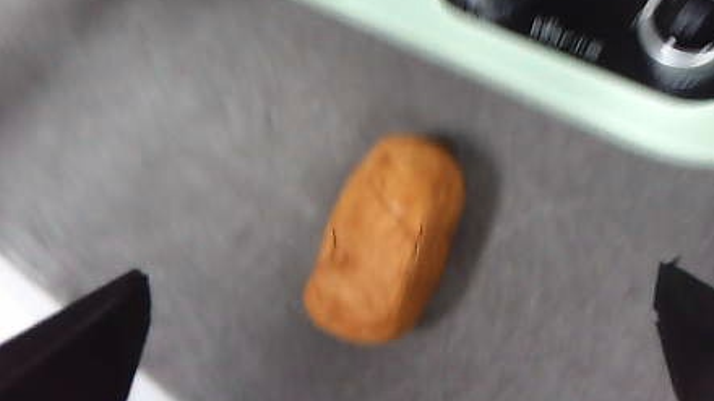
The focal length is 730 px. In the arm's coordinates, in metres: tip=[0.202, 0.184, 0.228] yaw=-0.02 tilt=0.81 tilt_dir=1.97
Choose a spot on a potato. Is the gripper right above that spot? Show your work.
Potato: at (390, 231)
Going straight down, the gripper lands at: (596, 350)
Gap right in the picture ≈ -0.072 m
Gap up in the picture ≈ 0.045 m
Picture right, in the arm's axes = (cos(yaw), sin(yaw)) = (cos(-0.02), sin(-0.02)) = (1.000, -0.020)
Picture up, in the arm's axes = (-sin(yaw), cos(yaw)) = (0.020, 1.000)
Move = gap right * picture right + gap up * picture up = -0.072 * (1.000, -0.020) + 0.045 * (0.020, 1.000) = (-0.071, 0.046) m
Goal = tip + move = (0.202, 0.184) + (-0.071, 0.046) = (0.131, 0.230) m
Distance to move = sqrt((-0.071)^2 + 0.046^2) = 0.085 m
Lined up (within 0.02 m)? 0.085 >= 0.02, so no
